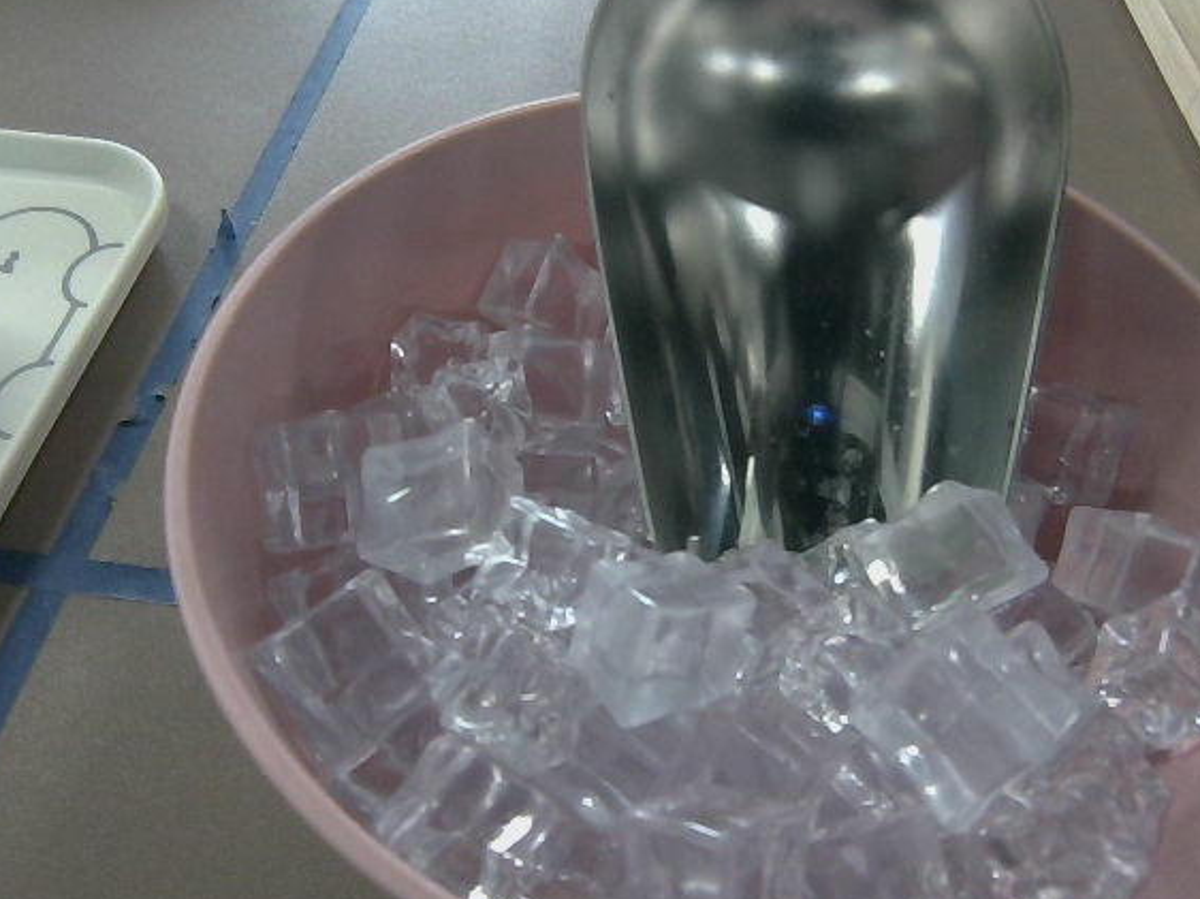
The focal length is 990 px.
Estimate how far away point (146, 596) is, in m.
0.25
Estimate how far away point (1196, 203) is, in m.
0.38
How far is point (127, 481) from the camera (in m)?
0.27
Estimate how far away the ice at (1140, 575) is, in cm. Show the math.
True size ~ 2.0 cm
Edges: (1131, 610), (1157, 520)
Apparent size = sqrt((1157 - 1131)**2 + (610 - 520)**2) = 94 px
Distance from the camera = focal length * true size / apparent size = 990 * 2.0 / 94 = 21.1 cm
